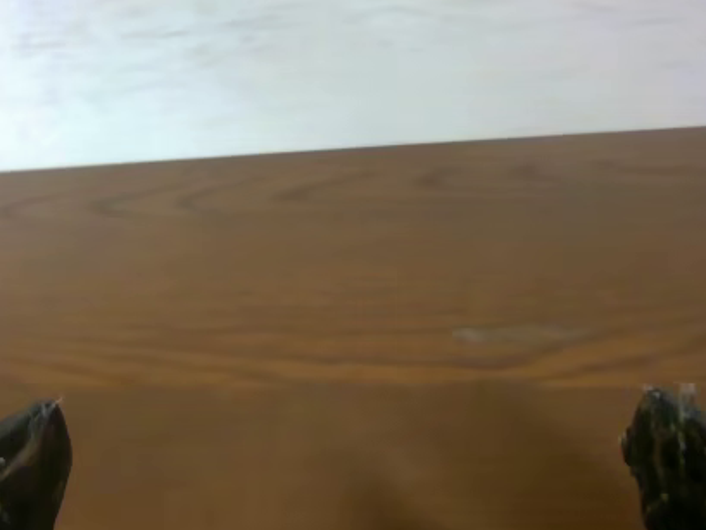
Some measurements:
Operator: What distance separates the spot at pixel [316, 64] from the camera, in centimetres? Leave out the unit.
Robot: 57.6
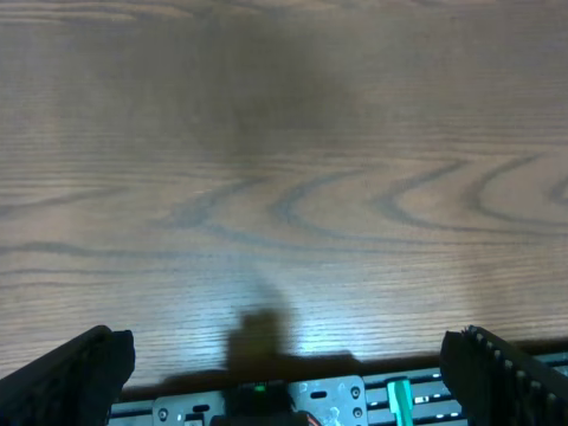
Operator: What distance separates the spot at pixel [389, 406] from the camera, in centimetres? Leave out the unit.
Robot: 36.8
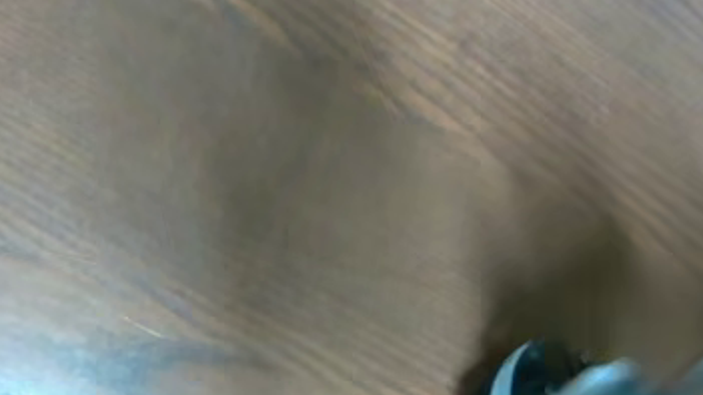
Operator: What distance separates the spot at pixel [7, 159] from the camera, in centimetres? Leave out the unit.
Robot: 35.4
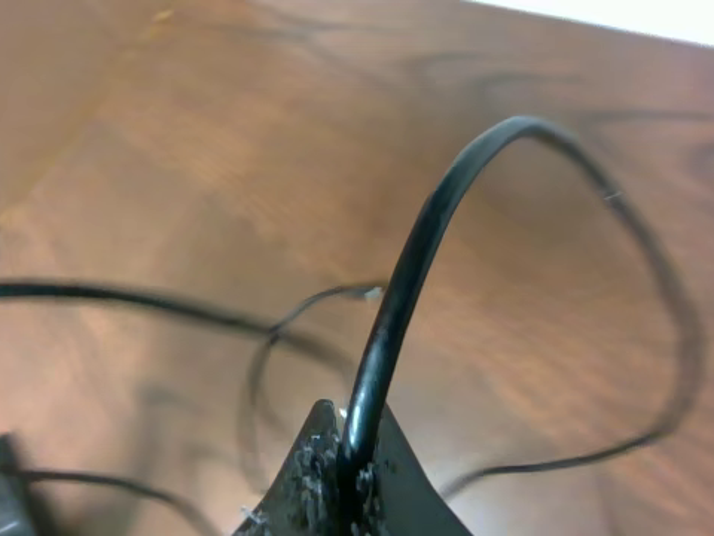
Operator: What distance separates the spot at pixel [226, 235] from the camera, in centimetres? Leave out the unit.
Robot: 55.1
